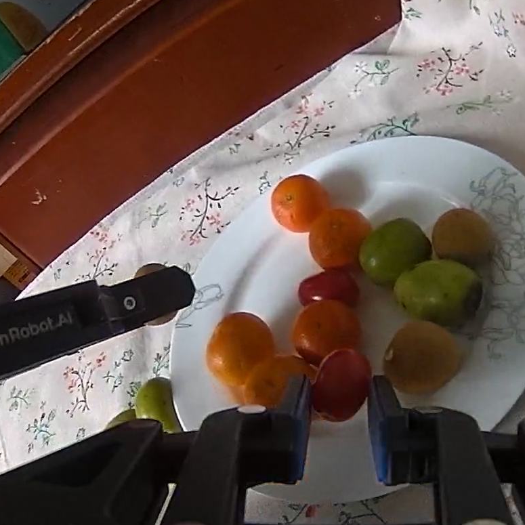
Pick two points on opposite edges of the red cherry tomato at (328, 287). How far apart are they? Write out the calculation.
Real size ≈ 2.9 cm
Edges: (299, 287), (358, 288)
Size in the image = √((358 - 299)² + (288 - 287)²) = 59 px
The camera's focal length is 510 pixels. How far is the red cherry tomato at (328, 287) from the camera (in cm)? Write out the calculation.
Depth = focal length × real size / size in the image = 510 × 2.9 / 59 = 25.1 cm
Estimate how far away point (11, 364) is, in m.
0.109
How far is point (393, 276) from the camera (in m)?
0.222
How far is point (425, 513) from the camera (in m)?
0.170
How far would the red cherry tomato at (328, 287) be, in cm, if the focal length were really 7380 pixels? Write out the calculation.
Depth = focal length × real size / size in the image = 7380 × 2.9 / 59 = 362.7 cm
